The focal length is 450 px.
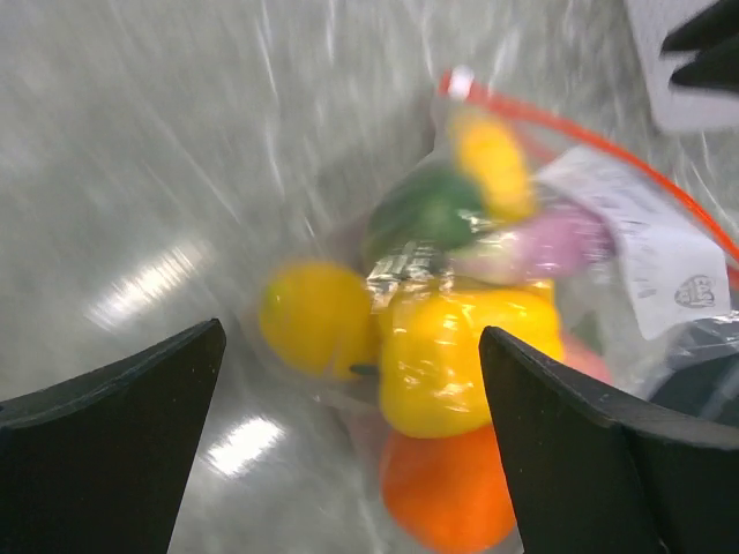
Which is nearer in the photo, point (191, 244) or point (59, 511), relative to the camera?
point (59, 511)

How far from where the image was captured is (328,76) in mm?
312

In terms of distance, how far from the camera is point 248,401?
0.928 ft

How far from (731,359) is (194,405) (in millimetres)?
509

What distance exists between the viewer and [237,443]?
27.9cm

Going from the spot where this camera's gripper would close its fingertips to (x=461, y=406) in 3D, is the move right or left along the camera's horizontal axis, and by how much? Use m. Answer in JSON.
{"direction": "right", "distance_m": 0.045}

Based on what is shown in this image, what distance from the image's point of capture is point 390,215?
227mm

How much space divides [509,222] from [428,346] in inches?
2.75

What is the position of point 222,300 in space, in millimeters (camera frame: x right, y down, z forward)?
(-91, 13, 281)

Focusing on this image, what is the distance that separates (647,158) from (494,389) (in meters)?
0.384

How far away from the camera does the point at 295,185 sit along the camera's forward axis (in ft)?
0.986

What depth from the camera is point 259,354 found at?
28.7cm

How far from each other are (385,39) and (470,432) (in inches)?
10.92

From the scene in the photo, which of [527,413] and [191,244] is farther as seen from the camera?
[191,244]

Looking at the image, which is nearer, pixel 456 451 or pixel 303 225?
pixel 456 451

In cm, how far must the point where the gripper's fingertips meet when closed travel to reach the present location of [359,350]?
8.4

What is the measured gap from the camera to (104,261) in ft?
0.851

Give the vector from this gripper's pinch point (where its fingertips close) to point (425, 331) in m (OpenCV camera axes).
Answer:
(0.030, 0.004, 0.043)

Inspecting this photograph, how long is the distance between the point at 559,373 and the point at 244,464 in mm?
235

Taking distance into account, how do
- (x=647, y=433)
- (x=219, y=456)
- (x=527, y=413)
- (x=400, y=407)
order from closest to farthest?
(x=647, y=433) → (x=527, y=413) → (x=400, y=407) → (x=219, y=456)

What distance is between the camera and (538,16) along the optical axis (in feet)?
1.245

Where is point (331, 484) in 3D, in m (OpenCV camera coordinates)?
(-0.024, 0.136, 0.299)

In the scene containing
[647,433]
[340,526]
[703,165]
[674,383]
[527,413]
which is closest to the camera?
[647,433]

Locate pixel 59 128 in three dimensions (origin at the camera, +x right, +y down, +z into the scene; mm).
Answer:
(-176, -86, 255)

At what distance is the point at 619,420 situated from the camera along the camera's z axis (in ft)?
0.241

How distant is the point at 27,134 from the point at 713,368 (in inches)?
22.57

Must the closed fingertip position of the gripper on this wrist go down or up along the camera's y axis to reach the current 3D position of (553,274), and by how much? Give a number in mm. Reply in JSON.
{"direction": "up", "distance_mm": 20}
